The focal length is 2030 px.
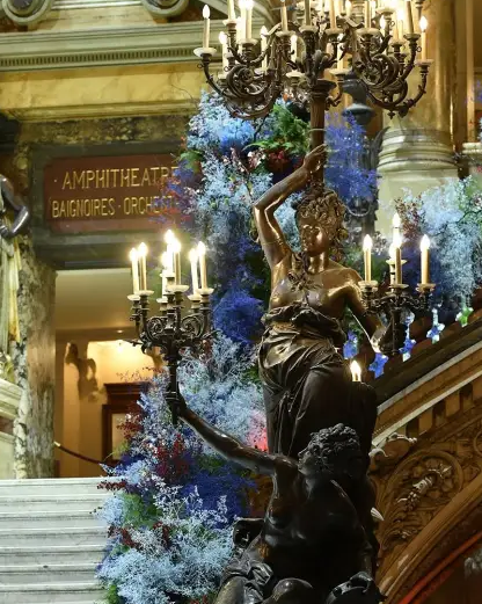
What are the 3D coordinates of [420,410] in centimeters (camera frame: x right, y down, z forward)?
(114, 69, 1293)

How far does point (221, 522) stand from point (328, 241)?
104 inches

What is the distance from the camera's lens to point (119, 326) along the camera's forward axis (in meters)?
26.0

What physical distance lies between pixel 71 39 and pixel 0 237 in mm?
1950

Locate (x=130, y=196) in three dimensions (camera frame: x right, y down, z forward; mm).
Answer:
(-1042, -993, 19090)

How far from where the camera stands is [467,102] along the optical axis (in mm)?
18840

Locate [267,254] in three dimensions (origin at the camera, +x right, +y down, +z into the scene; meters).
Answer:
(0.14, -0.25, 10.88)

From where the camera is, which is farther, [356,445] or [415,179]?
[415,179]

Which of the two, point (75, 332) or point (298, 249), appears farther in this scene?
point (75, 332)

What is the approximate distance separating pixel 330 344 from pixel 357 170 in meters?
4.32

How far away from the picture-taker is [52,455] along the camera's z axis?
19.6 metres

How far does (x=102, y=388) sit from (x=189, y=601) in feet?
45.5

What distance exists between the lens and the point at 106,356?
26.5 m

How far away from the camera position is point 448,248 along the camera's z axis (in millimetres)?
14601

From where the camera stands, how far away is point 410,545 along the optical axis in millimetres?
13019

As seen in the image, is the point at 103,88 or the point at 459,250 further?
the point at 103,88

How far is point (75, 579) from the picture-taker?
13.9 meters

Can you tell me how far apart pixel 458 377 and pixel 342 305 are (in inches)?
100

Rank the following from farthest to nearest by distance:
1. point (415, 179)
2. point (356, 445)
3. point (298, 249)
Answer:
point (415, 179) > point (298, 249) > point (356, 445)

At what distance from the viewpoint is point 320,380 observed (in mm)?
9822

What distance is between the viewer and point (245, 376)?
521 inches

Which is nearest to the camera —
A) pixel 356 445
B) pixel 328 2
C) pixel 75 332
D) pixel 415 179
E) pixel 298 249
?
pixel 356 445

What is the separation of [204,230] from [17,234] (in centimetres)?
486
